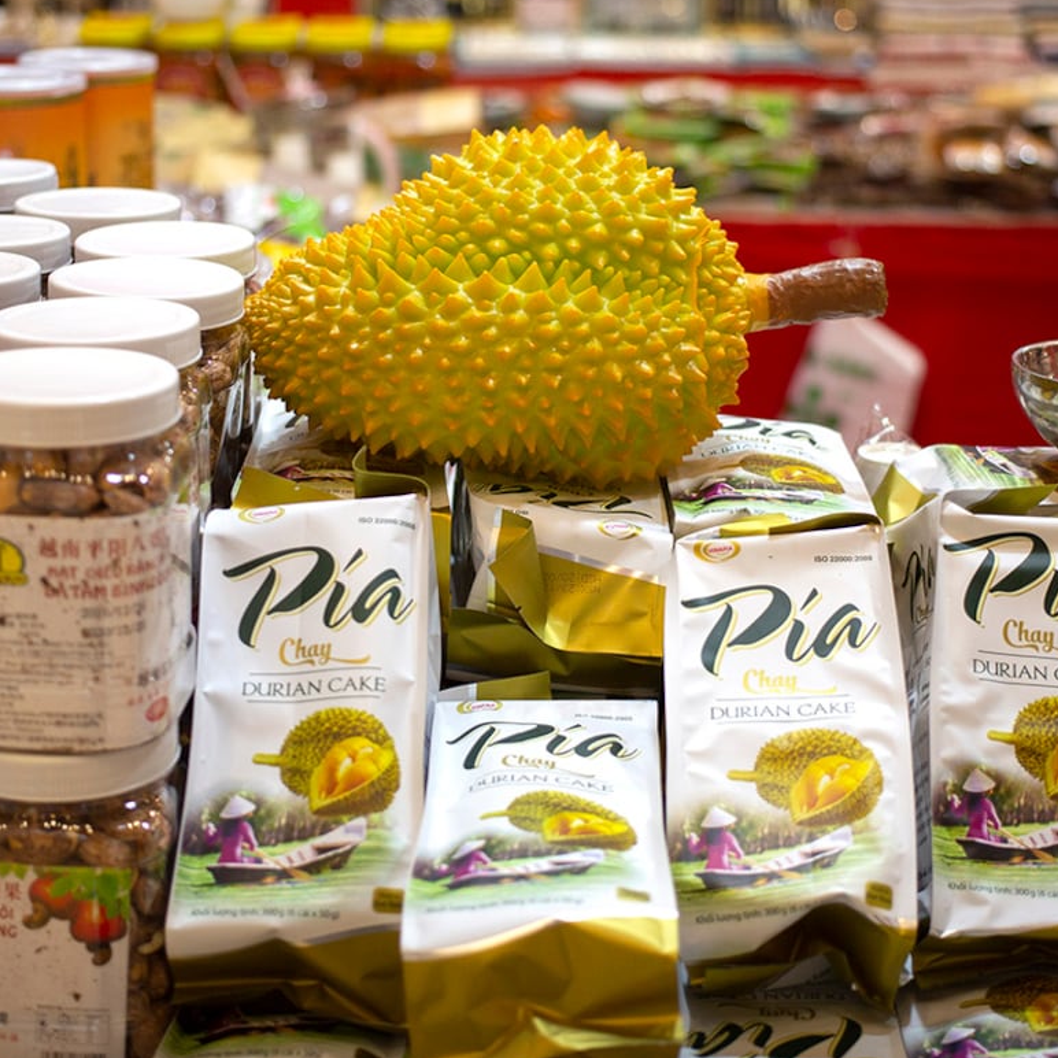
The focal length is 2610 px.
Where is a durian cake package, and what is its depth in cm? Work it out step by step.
Position in the image: (303, 757)
Endpoints: (287, 999), (328, 502)
Size in pixels = sqrt((328 - 287)**2 + (999 - 502)**2) = 499 px
Real size ~ 20.4 cm
Distance = focal length * real size / size in pixels = 2610 * 20.4 / 499 = 106.7 cm
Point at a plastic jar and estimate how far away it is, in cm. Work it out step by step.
Position in the image: (60, 547)
Endpoints: (60, 351), (60, 748)
Size in pixels = 748 - 351 = 397 px
Real size ~ 15.2 cm
Distance = focal length * real size / size in pixels = 2610 * 15.2 / 397 = 99.9 cm
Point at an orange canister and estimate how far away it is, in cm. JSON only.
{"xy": [15, 117], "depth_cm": 146.1}
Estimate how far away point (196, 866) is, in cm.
103.8
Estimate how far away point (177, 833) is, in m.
1.059
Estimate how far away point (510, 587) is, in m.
1.156
